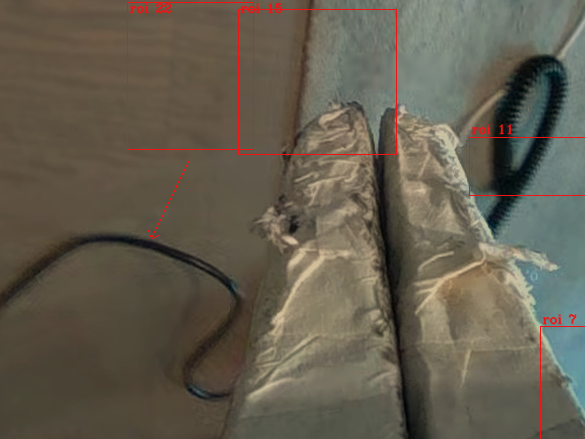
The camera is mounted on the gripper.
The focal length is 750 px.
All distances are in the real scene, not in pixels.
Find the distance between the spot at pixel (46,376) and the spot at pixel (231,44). about 35.5 centimeters
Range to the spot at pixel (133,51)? about 59.7 centimeters
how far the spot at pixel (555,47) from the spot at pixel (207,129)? about 49.3 centimeters
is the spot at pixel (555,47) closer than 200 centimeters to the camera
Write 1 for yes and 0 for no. 1
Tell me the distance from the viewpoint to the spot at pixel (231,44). about 65.1 centimeters
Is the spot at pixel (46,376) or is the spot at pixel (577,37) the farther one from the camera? the spot at pixel (577,37)
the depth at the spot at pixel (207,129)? about 68.1 centimeters
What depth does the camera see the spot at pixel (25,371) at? about 69.8 centimeters
